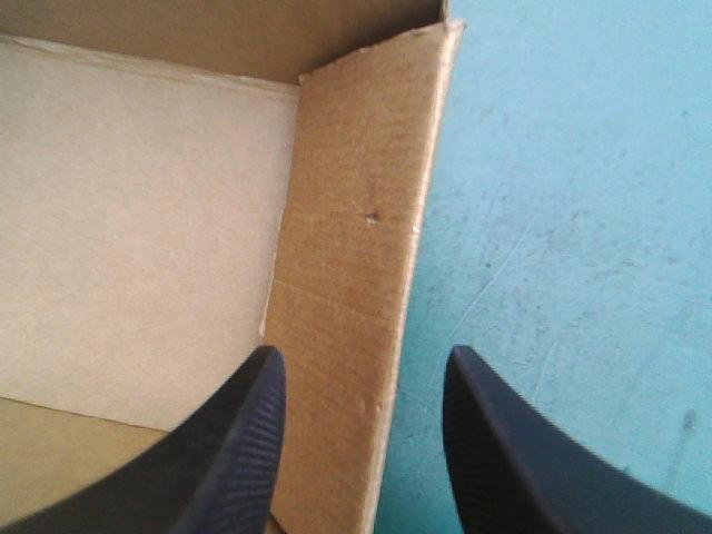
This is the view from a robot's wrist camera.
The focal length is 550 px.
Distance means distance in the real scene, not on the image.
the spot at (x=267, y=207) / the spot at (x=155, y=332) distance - 8 cm.
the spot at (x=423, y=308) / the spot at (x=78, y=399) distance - 17 cm.
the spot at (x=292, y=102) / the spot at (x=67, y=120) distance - 11 cm.
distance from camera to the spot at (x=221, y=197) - 27 cm.
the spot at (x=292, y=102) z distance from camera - 26 cm.
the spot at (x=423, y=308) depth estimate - 27 cm.
